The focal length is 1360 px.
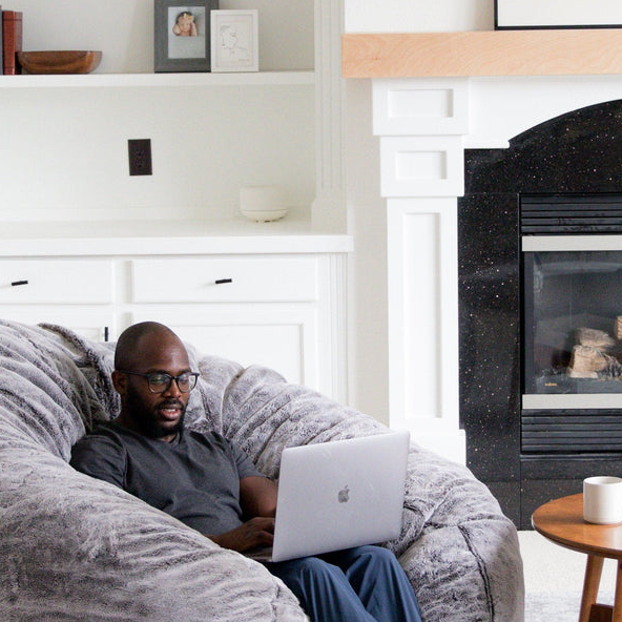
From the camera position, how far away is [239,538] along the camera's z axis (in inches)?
99.8

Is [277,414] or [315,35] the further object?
[315,35]

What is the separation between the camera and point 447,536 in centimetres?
263

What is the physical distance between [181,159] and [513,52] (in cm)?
135

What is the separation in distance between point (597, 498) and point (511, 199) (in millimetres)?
1607

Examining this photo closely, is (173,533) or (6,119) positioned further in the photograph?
(6,119)

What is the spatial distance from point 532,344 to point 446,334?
295 millimetres

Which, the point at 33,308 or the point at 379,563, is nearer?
the point at 379,563

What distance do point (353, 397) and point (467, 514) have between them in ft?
4.73

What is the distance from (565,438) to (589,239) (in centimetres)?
61

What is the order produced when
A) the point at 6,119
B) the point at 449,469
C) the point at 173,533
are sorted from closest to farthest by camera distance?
the point at 173,533 → the point at 449,469 → the point at 6,119

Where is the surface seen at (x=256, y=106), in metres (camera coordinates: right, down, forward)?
(-0.18, -0.70, 4.69)

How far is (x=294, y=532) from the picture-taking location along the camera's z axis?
2.37 meters

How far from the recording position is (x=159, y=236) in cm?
412

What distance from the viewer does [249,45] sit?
448cm

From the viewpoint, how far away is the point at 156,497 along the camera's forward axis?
8.77 ft

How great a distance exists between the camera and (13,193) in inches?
187

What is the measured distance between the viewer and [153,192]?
4732 mm

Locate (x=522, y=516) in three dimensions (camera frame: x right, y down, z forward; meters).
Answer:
(0.64, 0.62, 4.11)

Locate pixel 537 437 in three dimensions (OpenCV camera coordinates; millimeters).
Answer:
(690, 386, 4114)

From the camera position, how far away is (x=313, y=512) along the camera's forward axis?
2.37 m

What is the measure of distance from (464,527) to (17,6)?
281 cm

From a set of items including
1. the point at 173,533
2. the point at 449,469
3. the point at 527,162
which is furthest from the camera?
the point at 527,162
